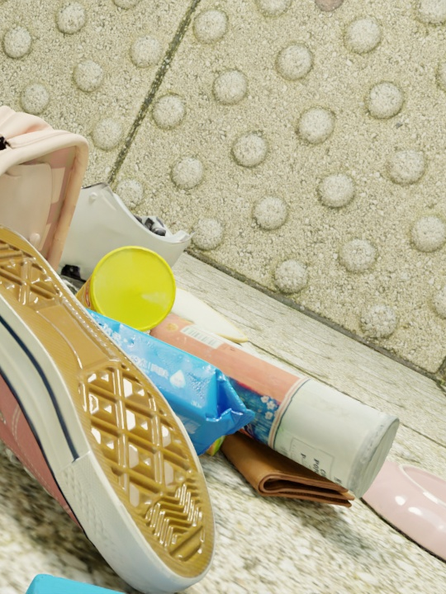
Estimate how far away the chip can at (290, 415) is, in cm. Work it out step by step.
Edges: (149, 332), (391, 445)
True span parallel to the image plane ≈ 22.7 cm
Span in pixels = √((391 - 149)² + (445 - 332)²) = 267 px
Focal length ≈ 760 px
Depth = focal length × true span / span in pixels = 760 × 22.7 / 267 = 64.6 cm
